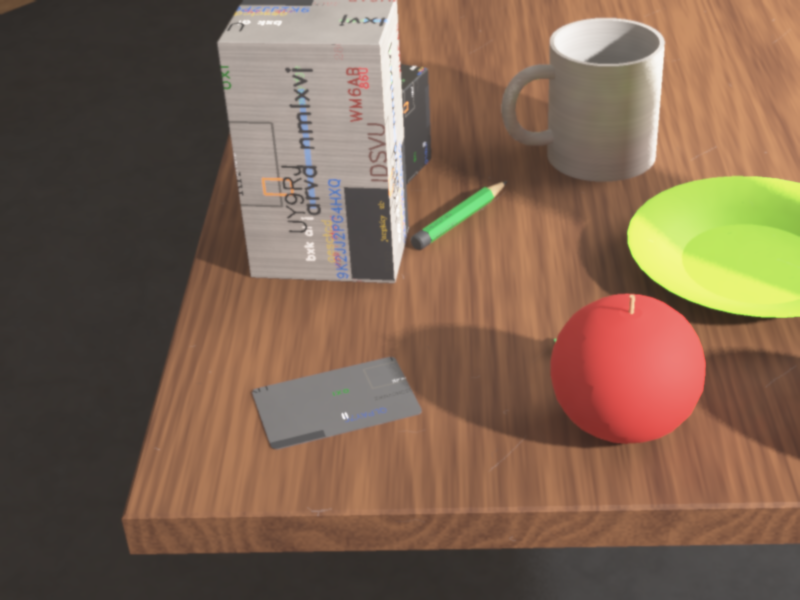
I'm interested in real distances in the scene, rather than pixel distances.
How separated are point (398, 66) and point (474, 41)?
332 mm

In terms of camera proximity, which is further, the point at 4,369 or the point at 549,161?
the point at 4,369

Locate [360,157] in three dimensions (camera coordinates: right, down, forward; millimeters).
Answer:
(-24, -85, 750)

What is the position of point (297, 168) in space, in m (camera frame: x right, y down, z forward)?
(-0.062, -0.079, 0.761)

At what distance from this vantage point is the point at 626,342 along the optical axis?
629mm

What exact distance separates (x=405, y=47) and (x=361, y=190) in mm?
360

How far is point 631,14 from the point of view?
1122mm

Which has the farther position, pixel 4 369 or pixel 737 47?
pixel 4 369

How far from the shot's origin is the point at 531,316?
767mm

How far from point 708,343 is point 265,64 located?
304 mm

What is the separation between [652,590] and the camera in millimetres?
1519

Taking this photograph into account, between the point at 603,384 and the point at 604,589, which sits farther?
the point at 604,589

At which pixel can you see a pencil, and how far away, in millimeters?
(455, 216), 846 millimeters

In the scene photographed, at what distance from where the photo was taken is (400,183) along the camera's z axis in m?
0.81

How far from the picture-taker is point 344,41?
0.71 meters

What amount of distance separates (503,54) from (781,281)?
1.251 ft

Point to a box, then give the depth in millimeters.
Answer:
(318, 137), 746 millimeters

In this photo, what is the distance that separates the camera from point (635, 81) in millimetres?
849

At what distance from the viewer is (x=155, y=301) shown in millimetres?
2059
